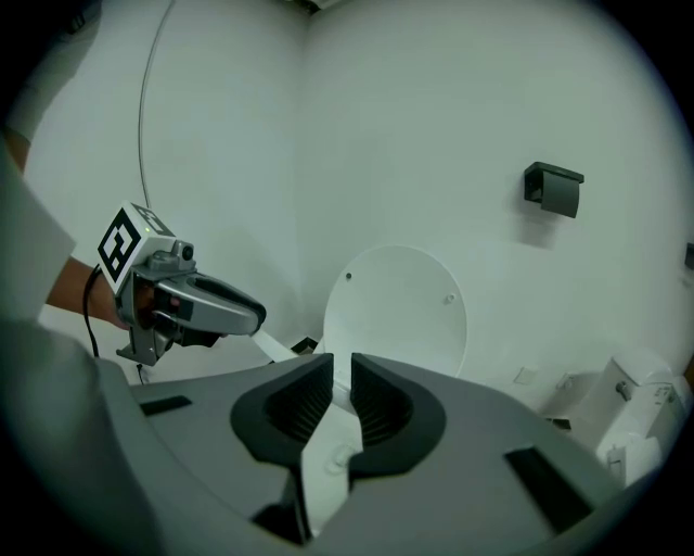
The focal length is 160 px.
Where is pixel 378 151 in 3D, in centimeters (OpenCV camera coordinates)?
(13.2, -49.6, 55.8)

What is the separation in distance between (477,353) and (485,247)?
1.420 feet

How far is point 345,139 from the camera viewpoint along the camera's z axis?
24.22 inches

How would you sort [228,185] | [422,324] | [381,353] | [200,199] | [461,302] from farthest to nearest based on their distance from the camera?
[228,185], [200,199], [381,353], [422,324], [461,302]

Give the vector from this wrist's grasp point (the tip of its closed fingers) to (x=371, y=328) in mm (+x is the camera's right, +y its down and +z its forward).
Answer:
(74, 87, 312)

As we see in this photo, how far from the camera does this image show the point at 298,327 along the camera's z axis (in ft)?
3.47

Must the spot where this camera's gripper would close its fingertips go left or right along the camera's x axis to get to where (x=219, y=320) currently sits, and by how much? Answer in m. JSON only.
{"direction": "left", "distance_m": 0.103}

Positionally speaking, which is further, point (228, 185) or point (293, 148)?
point (293, 148)

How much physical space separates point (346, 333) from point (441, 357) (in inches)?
10.06

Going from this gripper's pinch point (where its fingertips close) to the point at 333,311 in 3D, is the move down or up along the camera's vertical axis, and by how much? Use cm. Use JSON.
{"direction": "down", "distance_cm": 4.9}

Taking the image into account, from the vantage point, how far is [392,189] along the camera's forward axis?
579 mm

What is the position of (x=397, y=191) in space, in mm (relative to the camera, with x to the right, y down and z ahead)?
(196, -320, 571)

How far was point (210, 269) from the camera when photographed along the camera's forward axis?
56.5 cm

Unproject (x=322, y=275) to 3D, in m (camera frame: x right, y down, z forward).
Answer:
(-0.129, -0.001, 0.894)

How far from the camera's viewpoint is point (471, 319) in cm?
52.9

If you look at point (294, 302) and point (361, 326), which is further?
point (294, 302)

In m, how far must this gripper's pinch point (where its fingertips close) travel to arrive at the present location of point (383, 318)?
0.32

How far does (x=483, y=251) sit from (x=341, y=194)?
0.62m

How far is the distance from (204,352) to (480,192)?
1268mm

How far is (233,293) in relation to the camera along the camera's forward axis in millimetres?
178

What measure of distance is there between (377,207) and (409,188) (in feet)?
0.48

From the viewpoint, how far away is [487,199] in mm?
406

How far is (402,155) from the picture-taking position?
51.7cm

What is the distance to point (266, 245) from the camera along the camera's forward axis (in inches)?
30.22

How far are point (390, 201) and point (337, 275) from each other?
0.43m

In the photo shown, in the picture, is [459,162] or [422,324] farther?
[459,162]

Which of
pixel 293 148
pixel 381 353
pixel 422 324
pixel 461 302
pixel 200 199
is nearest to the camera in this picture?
pixel 461 302
